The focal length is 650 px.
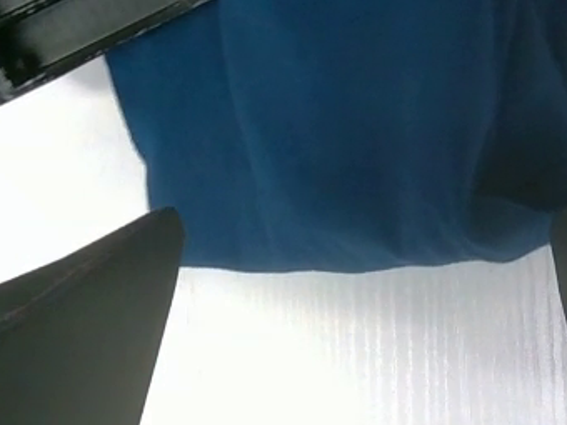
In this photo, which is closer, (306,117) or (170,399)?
(306,117)

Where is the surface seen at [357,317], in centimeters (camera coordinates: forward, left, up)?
(24.2, -2.8, -3.8)

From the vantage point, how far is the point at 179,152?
238 millimetres

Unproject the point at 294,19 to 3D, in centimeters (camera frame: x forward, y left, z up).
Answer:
(19.5, -0.3, 5.9)

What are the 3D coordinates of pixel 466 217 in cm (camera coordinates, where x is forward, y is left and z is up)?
(17.4, -5.0, -0.1)

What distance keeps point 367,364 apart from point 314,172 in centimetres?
8.5

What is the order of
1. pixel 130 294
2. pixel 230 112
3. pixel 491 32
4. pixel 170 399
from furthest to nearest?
pixel 170 399 > pixel 230 112 > pixel 491 32 > pixel 130 294

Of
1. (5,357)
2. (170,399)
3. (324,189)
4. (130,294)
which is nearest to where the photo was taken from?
(5,357)

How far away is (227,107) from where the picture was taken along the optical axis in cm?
22.3

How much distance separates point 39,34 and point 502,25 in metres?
0.153

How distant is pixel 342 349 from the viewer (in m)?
0.248

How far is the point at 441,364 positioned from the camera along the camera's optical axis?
0.227 meters

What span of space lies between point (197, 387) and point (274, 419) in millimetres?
39

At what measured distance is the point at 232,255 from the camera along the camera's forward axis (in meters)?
0.238

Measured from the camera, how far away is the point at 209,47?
0.225 meters

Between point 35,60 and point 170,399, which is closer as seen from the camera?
point 35,60

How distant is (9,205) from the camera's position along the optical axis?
0.339 m

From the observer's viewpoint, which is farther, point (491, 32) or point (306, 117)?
point (306, 117)

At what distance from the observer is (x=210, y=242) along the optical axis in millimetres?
240

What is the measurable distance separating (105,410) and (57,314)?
2.7cm

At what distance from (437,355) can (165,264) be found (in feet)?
0.393

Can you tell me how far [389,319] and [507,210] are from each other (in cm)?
7.3

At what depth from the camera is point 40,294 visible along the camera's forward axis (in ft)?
0.328
